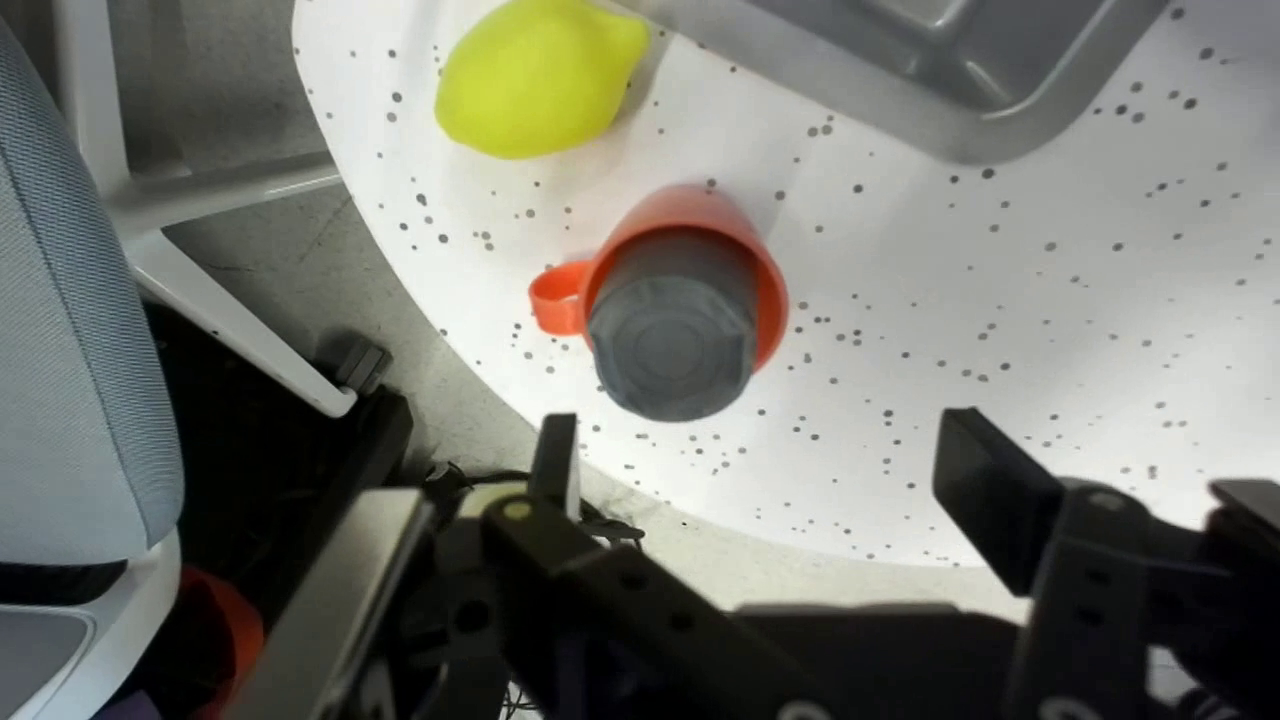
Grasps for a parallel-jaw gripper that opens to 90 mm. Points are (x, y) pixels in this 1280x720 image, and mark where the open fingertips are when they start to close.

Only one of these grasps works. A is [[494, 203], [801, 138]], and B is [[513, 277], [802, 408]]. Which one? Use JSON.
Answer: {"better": "B", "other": "slips"}

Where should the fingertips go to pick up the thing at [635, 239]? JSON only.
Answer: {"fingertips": [[555, 345], [830, 284]]}

